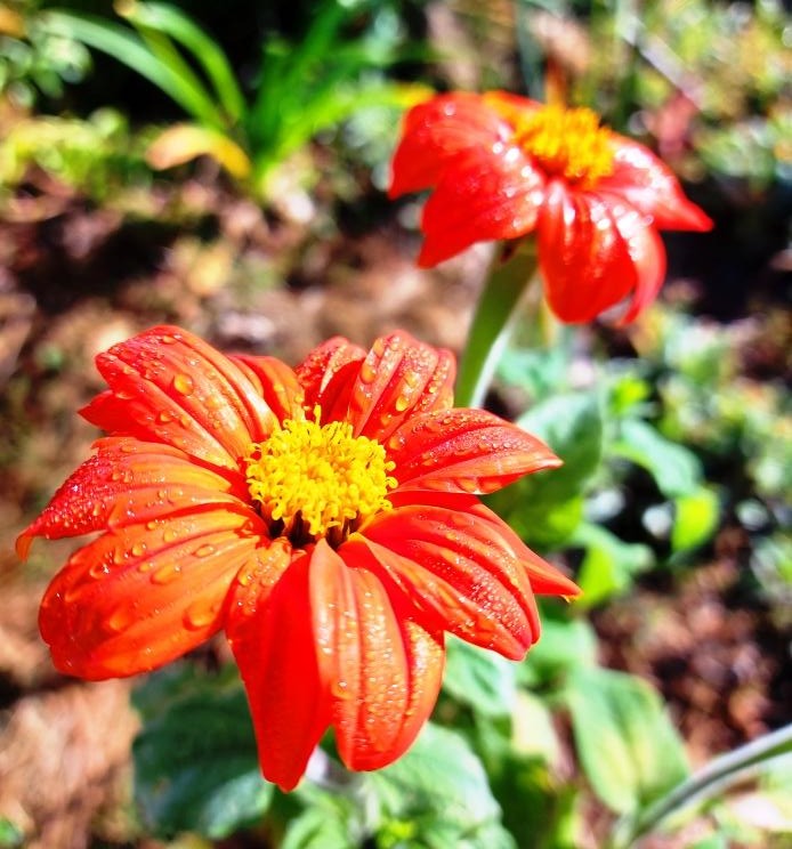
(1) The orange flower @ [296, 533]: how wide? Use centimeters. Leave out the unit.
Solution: 7.2
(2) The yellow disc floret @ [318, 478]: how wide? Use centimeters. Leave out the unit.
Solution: 1.9
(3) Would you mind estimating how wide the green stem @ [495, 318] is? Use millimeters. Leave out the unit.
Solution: 7
